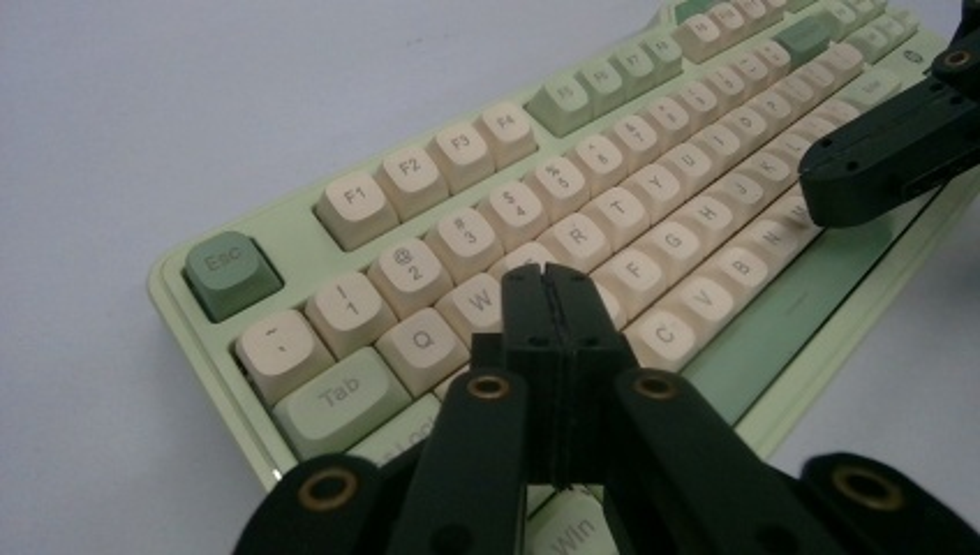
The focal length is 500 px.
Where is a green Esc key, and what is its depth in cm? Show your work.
Pixel: (232, 278)
Endpoints: (211, 239), (248, 306)
Span in pixels = √((248 - 211)² + (306 - 239)²) = 77 px
Actual span ≈ 1.9 cm
Depth = focal length · actual span / span in pixels = 500 · 1.9 / 77 = 12.3 cm
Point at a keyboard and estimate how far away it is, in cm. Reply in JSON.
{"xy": [613, 174], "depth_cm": 16.6}
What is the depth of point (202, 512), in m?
0.127
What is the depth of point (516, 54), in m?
0.256
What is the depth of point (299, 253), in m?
0.140
